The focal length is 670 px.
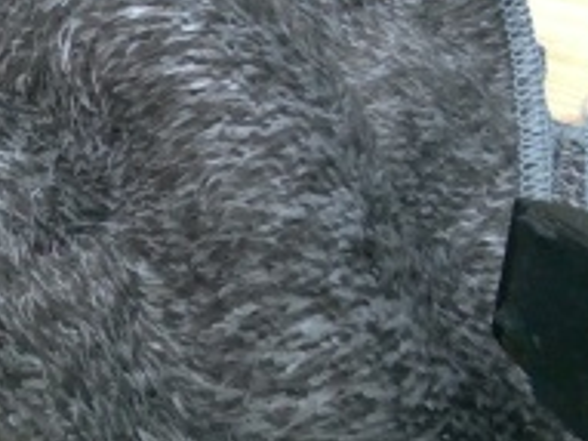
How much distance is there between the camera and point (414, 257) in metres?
0.11

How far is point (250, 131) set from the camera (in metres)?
0.11

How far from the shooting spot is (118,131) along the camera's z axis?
0.10 meters

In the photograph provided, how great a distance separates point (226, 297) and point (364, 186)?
27 mm

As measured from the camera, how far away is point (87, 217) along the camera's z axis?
110 mm

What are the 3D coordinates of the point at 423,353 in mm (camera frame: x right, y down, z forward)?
(18, 19, 104)

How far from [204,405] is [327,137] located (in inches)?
1.80

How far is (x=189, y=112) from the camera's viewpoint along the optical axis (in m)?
0.11

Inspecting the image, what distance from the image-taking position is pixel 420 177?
0.13 metres

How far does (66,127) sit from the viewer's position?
11.3 centimetres

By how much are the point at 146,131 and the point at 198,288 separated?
0.03 m

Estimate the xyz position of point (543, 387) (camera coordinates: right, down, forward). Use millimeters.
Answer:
(30, 20, 91)

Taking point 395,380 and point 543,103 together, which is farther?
point 543,103

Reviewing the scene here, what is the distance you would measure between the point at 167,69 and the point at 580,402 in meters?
0.07

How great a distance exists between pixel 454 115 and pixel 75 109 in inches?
3.16

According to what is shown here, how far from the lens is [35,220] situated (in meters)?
0.11

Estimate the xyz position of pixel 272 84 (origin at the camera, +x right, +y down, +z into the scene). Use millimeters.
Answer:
(-4, -22, 111)

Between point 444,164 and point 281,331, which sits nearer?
point 281,331

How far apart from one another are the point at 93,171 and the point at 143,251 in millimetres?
20

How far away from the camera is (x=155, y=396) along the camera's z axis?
9.5 cm

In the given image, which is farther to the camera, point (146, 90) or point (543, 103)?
point (543, 103)
